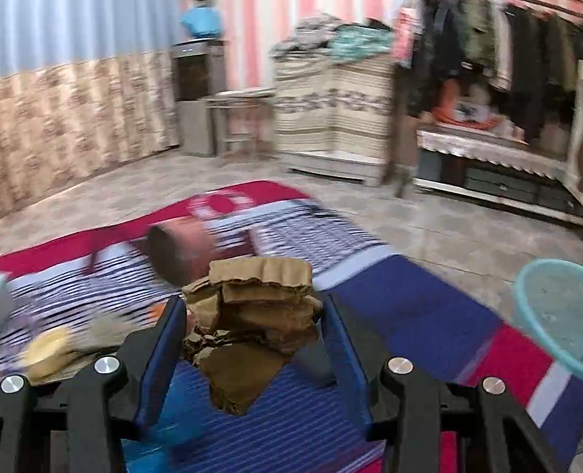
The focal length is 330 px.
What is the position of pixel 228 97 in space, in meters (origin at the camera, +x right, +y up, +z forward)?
(-0.434, 0.994, 2.193)

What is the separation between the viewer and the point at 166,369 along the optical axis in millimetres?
79

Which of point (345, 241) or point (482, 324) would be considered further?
point (345, 241)

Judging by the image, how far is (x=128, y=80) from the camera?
7.462 feet

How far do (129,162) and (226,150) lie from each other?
865 millimetres

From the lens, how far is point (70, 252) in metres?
0.377

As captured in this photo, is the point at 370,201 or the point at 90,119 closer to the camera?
the point at 370,201

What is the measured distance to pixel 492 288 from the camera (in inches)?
45.35

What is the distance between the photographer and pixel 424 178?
1996 millimetres

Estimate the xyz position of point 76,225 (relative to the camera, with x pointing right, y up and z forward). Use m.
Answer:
(-1.199, 0.051, 1.582)

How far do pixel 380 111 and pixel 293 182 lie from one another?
2.379 feet

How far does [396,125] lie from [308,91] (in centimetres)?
61.8

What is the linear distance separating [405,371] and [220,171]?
2420 millimetres

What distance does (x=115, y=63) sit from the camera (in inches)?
83.24

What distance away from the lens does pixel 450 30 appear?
4.692 ft

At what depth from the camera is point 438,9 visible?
4.615 ft

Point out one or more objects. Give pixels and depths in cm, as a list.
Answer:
- striped bed [413,309]: 33.0 cm

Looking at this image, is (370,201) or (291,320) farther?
(370,201)
